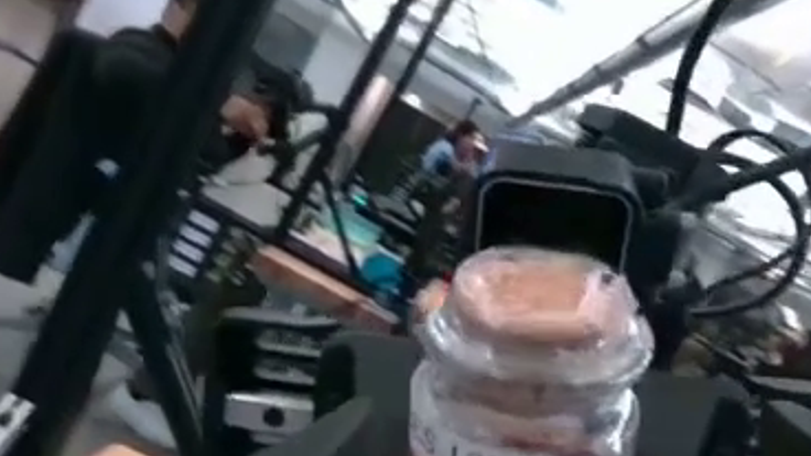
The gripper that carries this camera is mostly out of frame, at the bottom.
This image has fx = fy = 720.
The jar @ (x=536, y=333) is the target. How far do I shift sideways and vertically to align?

Left: 7 mm, then up: 15 mm

